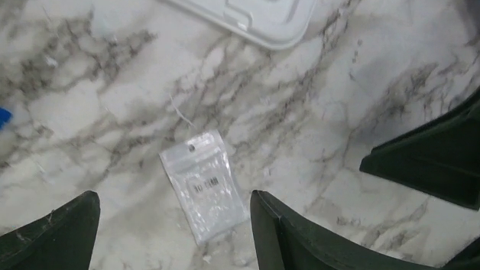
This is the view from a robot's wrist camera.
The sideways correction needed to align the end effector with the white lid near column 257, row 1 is 6.8 cm right.
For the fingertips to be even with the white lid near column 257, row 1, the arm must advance 21.6 cm.
